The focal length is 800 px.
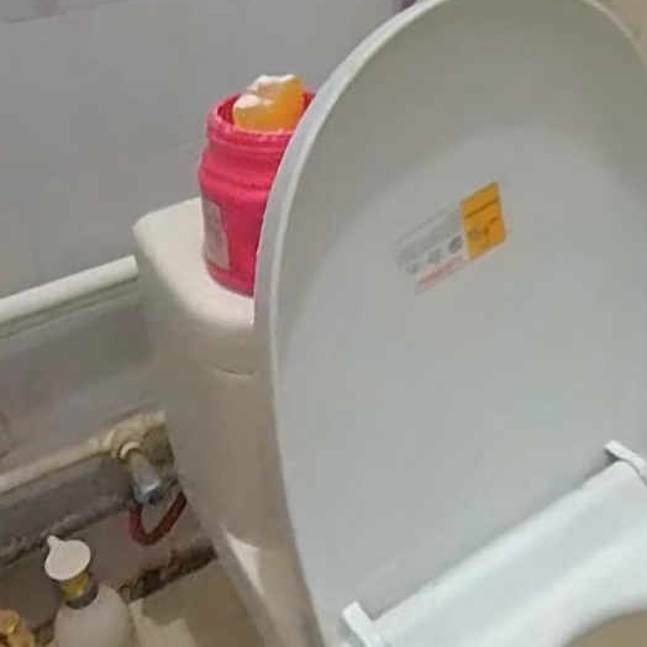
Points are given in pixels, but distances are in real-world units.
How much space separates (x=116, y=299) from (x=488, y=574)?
1.450 ft

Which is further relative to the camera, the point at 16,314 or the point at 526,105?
the point at 16,314

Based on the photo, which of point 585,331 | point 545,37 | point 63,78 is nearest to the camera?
point 545,37

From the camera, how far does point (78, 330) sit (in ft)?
2.645

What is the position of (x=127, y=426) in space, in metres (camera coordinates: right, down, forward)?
(-0.217, 0.111, 0.890)

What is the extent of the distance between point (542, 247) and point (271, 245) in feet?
0.816

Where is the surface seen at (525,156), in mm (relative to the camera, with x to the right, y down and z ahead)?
(131, -110, 517)

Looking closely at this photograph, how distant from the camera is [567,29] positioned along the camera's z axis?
463 mm

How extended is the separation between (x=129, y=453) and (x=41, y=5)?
0.454 metres

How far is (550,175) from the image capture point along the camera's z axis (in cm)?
53.3

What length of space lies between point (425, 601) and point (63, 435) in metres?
0.464

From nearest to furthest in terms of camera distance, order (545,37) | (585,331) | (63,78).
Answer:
1. (545,37)
2. (585,331)
3. (63,78)

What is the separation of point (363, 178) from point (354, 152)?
0.022m

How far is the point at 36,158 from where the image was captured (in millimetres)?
743

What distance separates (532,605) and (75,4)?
599 millimetres

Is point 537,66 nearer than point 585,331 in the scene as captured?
Yes

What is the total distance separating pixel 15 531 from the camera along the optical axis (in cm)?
89.0

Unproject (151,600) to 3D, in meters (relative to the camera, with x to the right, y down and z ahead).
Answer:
(-0.229, 0.361, 1.089)

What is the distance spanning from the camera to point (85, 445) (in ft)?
2.921

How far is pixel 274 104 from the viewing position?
0.450 meters

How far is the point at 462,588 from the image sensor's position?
0.586m

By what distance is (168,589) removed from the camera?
110.5 centimetres
